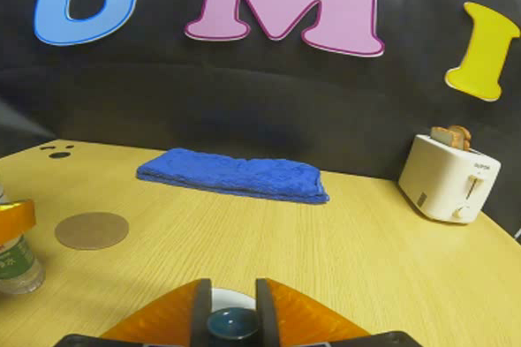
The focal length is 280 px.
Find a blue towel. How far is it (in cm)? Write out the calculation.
Position in the image: (278, 179)
Edges: (144, 164), (321, 184)
Apparent size = √((321 - 144)² + (184 - 164)²) = 178 px
Real size ≈ 35.8 cm
Depth = focal length × real size / apparent size = 280 × 35.8 / 178 = 56.3 cm
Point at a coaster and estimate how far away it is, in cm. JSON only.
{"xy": [94, 230], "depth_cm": 35.0}
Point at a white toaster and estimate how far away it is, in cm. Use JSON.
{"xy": [447, 179], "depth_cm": 40.6}
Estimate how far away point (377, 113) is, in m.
0.549
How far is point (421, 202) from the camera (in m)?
0.481
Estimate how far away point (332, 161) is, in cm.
63.9
